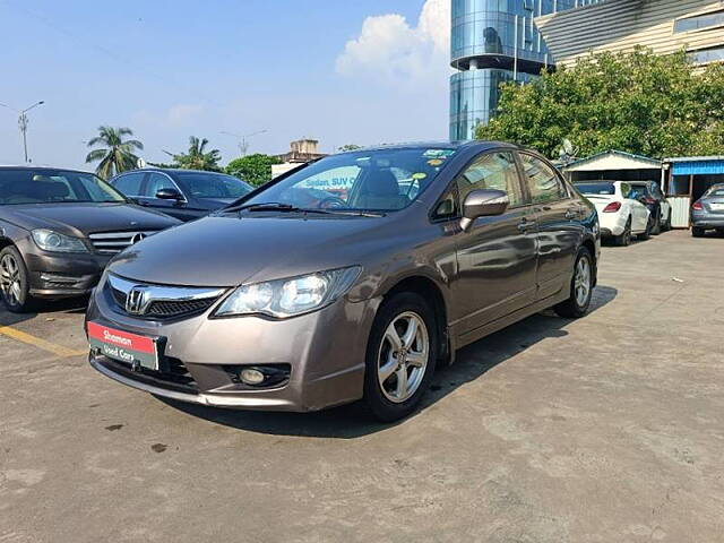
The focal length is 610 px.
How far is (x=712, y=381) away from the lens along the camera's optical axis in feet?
12.9

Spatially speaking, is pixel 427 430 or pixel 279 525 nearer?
pixel 279 525

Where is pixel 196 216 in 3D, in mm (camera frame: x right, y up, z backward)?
(-2219, 735, -8133)

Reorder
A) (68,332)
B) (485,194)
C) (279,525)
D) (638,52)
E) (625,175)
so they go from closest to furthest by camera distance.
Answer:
(279,525) < (485,194) < (68,332) < (625,175) < (638,52)

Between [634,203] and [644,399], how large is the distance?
11.2 m

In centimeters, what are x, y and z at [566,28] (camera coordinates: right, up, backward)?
(1482, 1762, -4409)

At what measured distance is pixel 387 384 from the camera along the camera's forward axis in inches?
128

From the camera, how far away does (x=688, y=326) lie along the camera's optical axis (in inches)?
214

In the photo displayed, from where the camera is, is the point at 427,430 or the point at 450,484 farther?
the point at 427,430

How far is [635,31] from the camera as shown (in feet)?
135

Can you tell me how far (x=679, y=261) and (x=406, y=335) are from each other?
28.5 feet

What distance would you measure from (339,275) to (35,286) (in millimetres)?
3932

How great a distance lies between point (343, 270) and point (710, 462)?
6.32ft

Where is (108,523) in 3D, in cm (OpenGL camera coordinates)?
(-98, -97, -234)

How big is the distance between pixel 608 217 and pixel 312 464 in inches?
454

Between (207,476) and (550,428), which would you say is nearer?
(207,476)

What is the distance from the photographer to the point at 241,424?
3238mm

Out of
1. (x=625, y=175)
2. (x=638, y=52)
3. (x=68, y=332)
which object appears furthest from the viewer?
(x=638, y=52)

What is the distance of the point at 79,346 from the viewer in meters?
4.77

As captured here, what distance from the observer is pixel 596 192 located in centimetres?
1302

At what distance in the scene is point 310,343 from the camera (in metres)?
2.73

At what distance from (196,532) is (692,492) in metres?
2.02

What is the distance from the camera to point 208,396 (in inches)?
111
